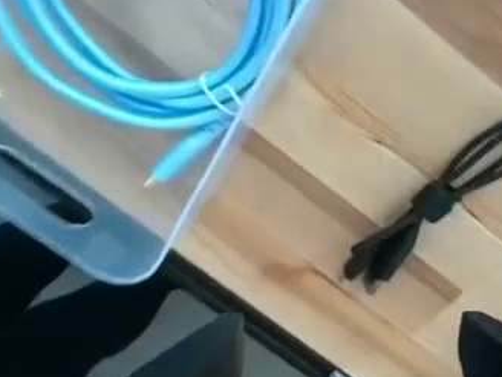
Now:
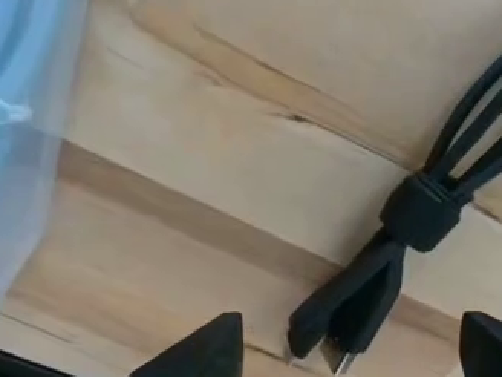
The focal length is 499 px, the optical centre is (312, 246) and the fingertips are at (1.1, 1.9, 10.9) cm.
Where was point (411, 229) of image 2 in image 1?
[426, 210]
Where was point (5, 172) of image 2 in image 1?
[219, 139]
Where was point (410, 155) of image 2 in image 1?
[432, 171]
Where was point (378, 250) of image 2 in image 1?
[406, 219]
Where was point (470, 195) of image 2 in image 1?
[460, 197]
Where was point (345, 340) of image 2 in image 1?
[376, 272]
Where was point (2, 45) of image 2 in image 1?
[252, 79]
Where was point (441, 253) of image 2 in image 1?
[440, 230]
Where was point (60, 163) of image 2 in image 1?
[245, 140]
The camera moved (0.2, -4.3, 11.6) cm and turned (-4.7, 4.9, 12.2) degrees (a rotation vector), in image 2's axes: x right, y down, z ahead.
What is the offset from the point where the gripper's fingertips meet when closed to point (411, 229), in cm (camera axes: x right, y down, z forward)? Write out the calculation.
Match in image 1: (426, 210)
Lens distortion: small
With the camera's turn undone = (426, 210) rotated by (4.7, -4.9, -12.2) degrees = (369, 151)
Disparity in y = 151 - 229 = -78 px
Pixels from centre = 151 - 246 = -95 px
Depth = (focal length × move down - pixels from centre × move ahead) / disparity = (499 × (-4.3) - (-95) × 11.6) / (-78) = (-2145.7 - (-1102)) / (-78) = -1043.7 / (-78) = 13.4 cm
Right of the camera = (x - centre x) × depth / focal length = (411 - 312) × 13.4 / 499 = 2.7 cm
Down from the camera = (y - centre y) × depth / focal length = (229 - 246) × 13.4 / 499 = -0.5 cm
From the fingertips = (right, down, depth) - fingertips = (2.7, -0.5, 13.4) - (1.1, 1.9, 10.9) = (1.6, -2.4, 2.5) cm
Would closing now pinch that exact spot? no
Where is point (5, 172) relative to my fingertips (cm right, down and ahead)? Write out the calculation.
Match in image 1: (219, 139)
Lens distortion: small
With the camera's turn undone = (219, 139) rotated by (4.7, -4.9, -12.2) degrees = (146, 121)
Disparity in x = 146 - 5 = 141 px
Pixels from centre = 146 - 312 = -166 px
Depth = (focal length × move right - pixels from centre × move ahead) / disparity = (499 × 0.2 - (-166) × 11.6) / 141 = (99.8 - (-1925.6)) / 141 = 2025.4 / 141 = 14.4 cm
Right of the camera ≈ -9.0 cm
Down from the camera ≈ -2.2 cm
From the fingertips = (right, down, depth) - fingertips = (-9.0, -2.2, 14.4) - (1.1, 1.9, 10.9) = (-10.1, -4.1, 3.5) cm
Would closing now pinch that exact spot? no
